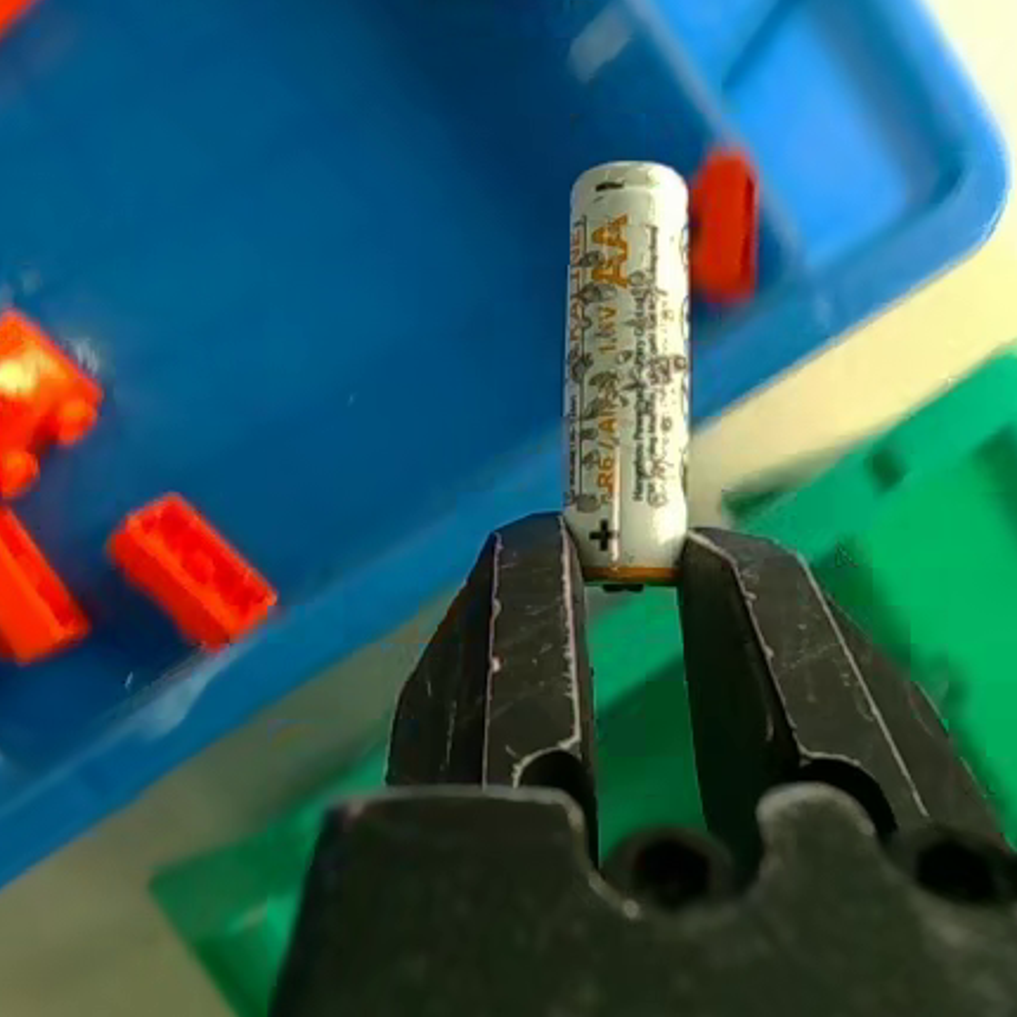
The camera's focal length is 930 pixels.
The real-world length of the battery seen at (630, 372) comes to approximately 5 cm.
